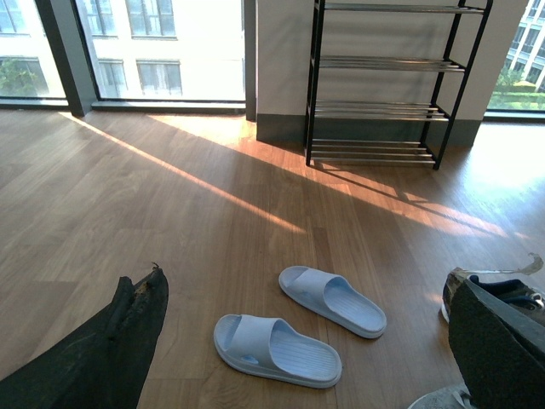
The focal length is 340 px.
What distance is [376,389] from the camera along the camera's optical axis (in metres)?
0.576

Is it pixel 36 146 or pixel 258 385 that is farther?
pixel 36 146

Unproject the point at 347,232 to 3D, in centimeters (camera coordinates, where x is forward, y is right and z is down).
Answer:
(90.9, 20.0, 6.1)

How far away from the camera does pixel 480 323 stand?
0.082 m

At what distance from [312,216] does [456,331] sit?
0.878 metres

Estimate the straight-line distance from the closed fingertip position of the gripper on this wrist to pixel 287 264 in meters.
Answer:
0.716

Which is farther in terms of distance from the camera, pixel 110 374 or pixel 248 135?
pixel 248 135

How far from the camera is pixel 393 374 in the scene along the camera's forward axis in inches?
23.58

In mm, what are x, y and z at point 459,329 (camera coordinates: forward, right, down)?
(90, 50, 32)

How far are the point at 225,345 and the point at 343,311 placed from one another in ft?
0.791

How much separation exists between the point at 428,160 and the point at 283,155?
1.800ft

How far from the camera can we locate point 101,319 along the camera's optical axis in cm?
7.4

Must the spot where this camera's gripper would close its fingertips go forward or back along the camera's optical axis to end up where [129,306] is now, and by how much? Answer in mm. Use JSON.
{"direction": "back", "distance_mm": 23}

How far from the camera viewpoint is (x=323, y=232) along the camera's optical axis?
908 millimetres

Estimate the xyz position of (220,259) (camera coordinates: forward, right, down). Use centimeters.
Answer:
(82.2, -12.4, 12.1)

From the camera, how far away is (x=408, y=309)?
2.336 ft

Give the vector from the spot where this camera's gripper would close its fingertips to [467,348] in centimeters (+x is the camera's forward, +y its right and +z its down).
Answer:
(-1.6, 4.1, 1.4)

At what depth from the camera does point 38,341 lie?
0.623 m

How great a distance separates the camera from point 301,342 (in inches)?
24.46

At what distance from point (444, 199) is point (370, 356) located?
2.042 ft

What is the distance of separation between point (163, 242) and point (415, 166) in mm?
910

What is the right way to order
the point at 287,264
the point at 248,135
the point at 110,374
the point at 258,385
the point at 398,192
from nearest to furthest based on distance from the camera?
1. the point at 110,374
2. the point at 258,385
3. the point at 287,264
4. the point at 398,192
5. the point at 248,135

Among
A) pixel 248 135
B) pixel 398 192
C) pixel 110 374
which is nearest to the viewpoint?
pixel 110 374

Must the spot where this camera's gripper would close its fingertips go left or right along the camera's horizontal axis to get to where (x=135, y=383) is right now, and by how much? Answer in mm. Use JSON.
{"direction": "left", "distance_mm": 41}

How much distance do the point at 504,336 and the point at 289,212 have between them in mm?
906

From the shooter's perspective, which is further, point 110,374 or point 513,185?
point 513,185

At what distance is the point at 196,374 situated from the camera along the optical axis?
594 mm
